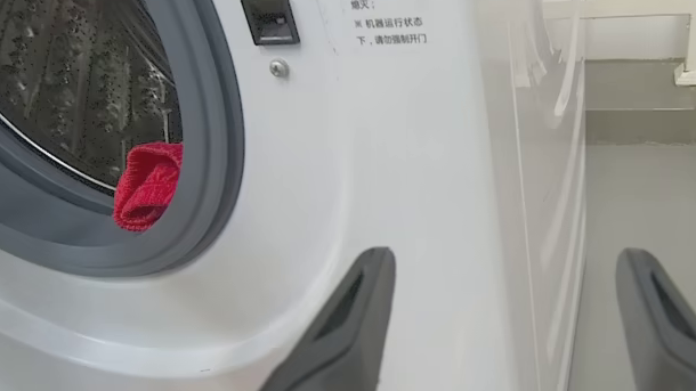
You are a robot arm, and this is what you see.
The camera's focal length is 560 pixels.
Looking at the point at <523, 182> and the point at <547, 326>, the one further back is the point at <547, 326>.
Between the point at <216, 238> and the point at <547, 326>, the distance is 24.8 cm.
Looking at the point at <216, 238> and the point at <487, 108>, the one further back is the point at <216, 238>.
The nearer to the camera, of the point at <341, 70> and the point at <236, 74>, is the point at <341, 70>.
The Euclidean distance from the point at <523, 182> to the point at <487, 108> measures 7.6 cm.
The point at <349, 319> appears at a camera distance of 9.0 cm.
